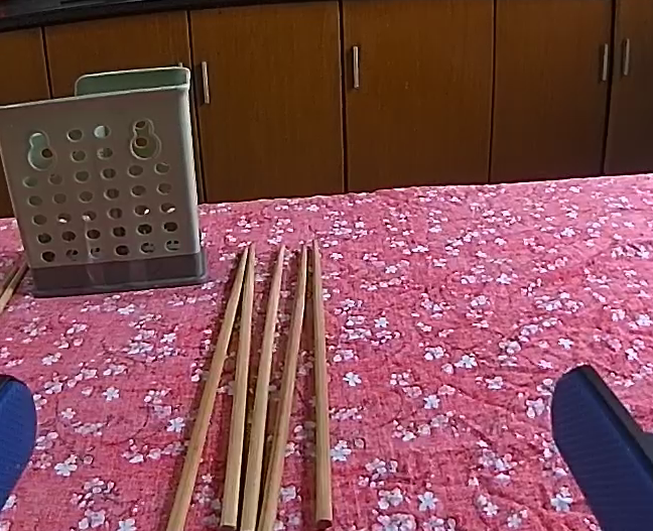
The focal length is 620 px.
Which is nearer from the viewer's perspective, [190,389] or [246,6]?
[190,389]

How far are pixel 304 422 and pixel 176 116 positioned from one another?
20.7cm

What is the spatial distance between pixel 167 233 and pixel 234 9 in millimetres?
1200

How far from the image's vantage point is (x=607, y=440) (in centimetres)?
9.1

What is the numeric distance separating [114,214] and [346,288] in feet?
0.555

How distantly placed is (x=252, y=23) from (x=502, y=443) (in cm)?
139.6

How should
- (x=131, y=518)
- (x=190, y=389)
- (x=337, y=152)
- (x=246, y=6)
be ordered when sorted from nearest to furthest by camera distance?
(x=131, y=518) → (x=190, y=389) → (x=246, y=6) → (x=337, y=152)

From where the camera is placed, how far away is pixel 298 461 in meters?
0.293

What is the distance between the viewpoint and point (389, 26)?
152.3 cm

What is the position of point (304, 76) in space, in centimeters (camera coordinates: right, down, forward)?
(-5.4, -48.8, 155.8)

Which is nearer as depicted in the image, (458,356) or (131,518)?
(131,518)

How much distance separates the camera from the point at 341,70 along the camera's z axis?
156.2 centimetres

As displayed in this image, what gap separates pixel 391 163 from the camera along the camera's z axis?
1.710m

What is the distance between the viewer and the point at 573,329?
375 millimetres

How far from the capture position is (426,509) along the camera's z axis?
0.264m

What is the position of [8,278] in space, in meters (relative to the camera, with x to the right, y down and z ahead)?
(-0.247, 0.015, 0.442)

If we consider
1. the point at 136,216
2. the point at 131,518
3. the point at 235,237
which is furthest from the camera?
the point at 235,237

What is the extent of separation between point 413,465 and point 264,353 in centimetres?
11.6

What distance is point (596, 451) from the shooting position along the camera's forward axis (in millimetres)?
95

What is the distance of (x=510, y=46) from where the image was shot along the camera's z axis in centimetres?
158.6

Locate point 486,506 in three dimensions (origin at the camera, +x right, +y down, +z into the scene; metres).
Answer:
(0.073, 0.110, 0.262)

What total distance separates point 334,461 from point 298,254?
0.220 m

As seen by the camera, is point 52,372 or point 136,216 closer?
point 52,372
